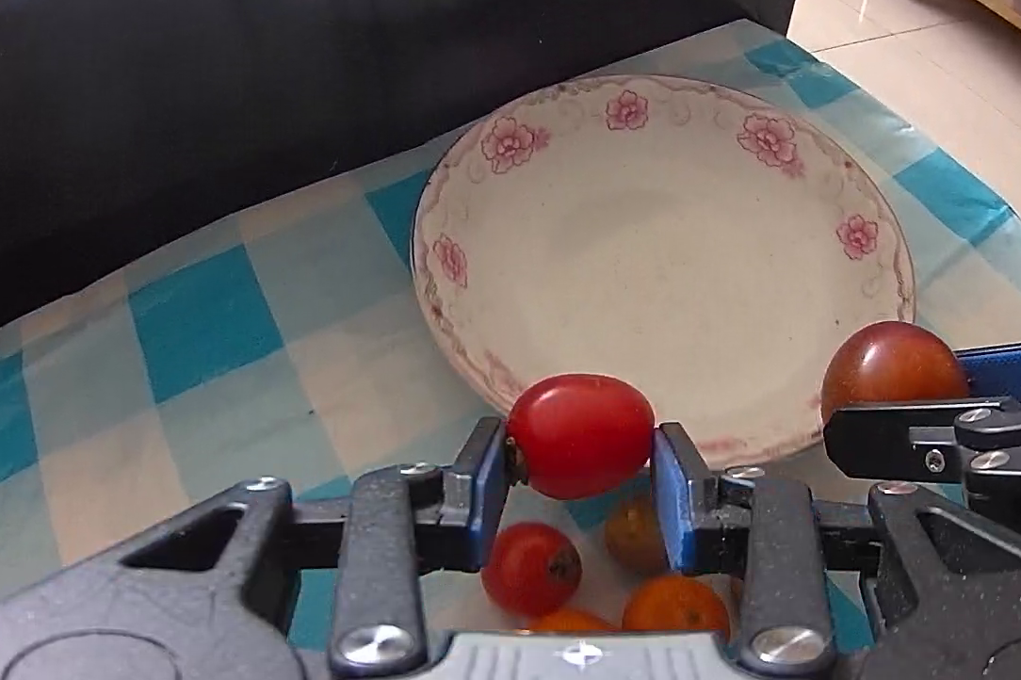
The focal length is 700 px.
distance from camera to the dark cabinet: 23.6 cm
the brownish fruit observed depth: 19.0 cm
the small red tomato - width: 2.9 cm
the white plate vs the small red tomato closest: the small red tomato
sensor-to-orange distance: 17.3 cm
